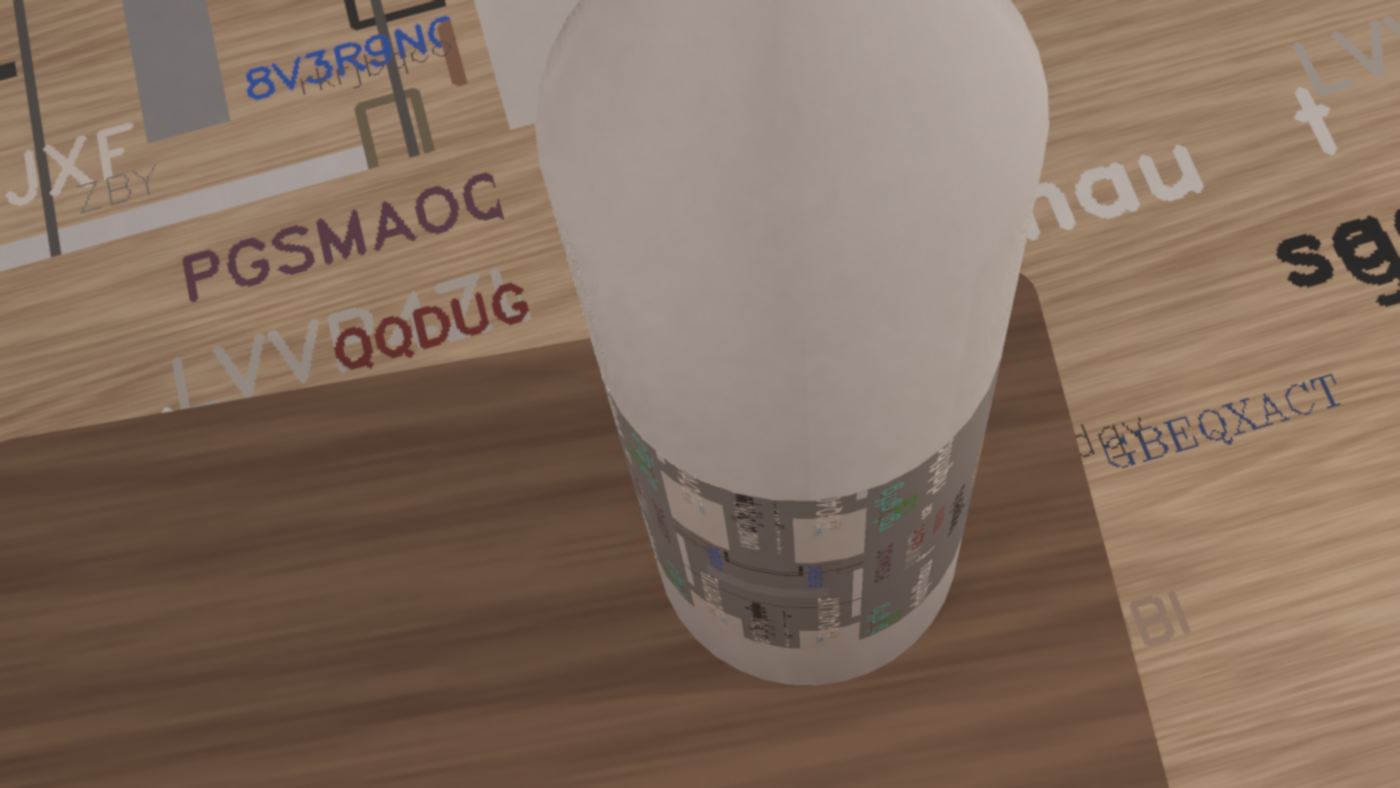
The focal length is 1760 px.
- For the log: distance between pixel (858, 27) and pixel (918, 557)? (Unit: cm)
- Around 19.3 cm
- For the log: distance between pixel (935, 69) and pixel (639, 182)? (Unit: cm)
- Around 4.9 cm
- For the log: distance between pixel (1329, 554) and pixel (754, 482)? (Unit: cm)
- Around 23.0 cm
- If I'm looking through this camera, how far away is pixel (754, 482)? (Unit: cm)
- Around 35.0 cm
- Pixel (136, 570) closer than pixel (935, 69)?
- Nope
- Depth-wise, which is further back, pixel (1329, 554) or pixel (639, 182)?
- Pixel (1329, 554)
- Depth of pixel (918, 557) from the viewer? (Unit: cm)
- Around 42.1 cm
- How far is pixel (858, 27) from where the picture was taken? (Unit: cm)
- Around 25.3 cm
